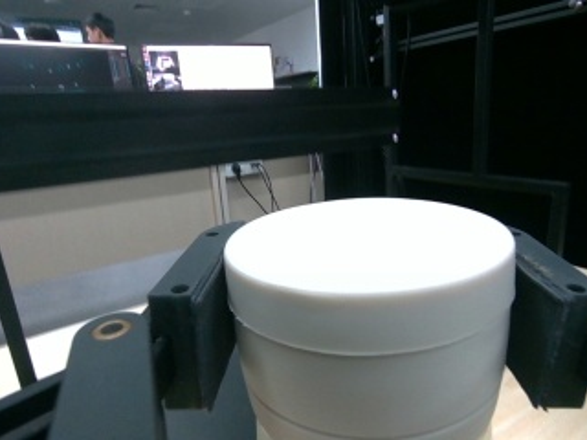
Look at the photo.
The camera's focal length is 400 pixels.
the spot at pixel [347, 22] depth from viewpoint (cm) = 126.6
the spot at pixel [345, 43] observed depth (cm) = 130.1
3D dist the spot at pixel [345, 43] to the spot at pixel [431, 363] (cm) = 138.7
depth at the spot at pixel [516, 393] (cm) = 26.6
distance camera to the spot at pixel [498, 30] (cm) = 97.5
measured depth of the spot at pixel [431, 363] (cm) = 6.3
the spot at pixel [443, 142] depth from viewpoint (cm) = 121.8
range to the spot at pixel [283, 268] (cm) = 7.0
